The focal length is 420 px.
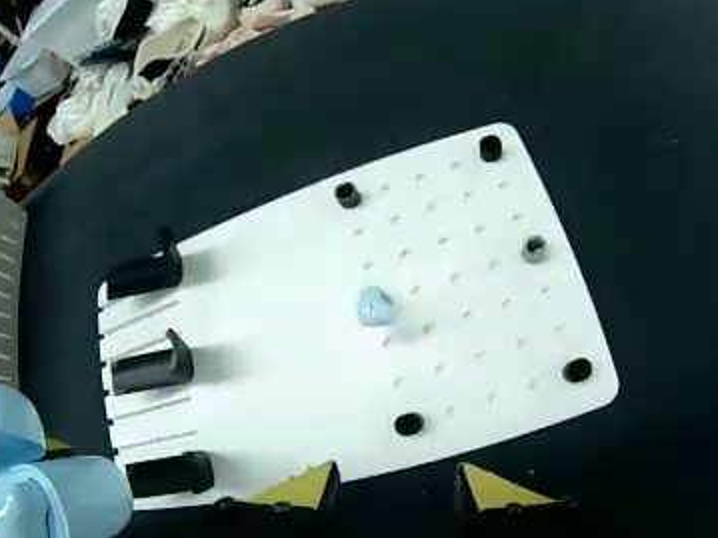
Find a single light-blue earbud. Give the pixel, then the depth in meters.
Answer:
[375,303], 0.175 meters

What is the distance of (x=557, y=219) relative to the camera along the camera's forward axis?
19.6 cm

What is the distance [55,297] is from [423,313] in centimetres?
31.9

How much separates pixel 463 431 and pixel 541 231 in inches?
4.13

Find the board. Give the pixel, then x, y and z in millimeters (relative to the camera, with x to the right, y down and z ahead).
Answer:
(451,359), at (43, 42, 189)

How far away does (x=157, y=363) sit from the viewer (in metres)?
0.208

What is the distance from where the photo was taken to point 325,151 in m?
0.256

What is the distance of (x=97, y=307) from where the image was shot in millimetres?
280

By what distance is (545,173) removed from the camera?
21.2cm

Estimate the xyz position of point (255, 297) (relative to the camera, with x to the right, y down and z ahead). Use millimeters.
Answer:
(-58, 15, 229)

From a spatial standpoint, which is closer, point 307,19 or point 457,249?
point 457,249

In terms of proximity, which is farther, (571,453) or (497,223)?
(497,223)

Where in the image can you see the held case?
(51, 507)

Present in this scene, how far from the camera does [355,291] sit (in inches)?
8.39

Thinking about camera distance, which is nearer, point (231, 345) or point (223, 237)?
point (231, 345)

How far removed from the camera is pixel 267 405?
20.8cm

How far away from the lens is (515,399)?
0.576 feet

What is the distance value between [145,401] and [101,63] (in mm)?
854

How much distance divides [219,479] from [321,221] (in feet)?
0.507

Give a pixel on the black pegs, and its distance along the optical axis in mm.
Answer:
[533, 247], 190 mm

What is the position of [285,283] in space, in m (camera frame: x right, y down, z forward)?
(-0.040, 0.007, 0.226)
